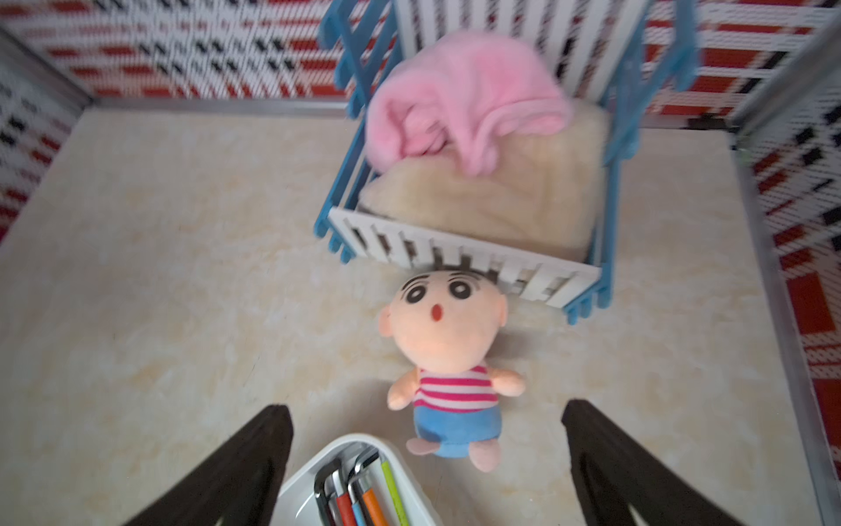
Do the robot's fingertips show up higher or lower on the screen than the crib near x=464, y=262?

Lower.

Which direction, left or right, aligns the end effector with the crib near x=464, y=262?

Right.

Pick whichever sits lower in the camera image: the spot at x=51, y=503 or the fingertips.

The spot at x=51, y=503.

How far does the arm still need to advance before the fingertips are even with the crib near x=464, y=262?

About 22.7 centimeters.

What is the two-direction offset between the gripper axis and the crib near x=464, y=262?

4.7 centimeters to the right, 5.8 centimeters down.

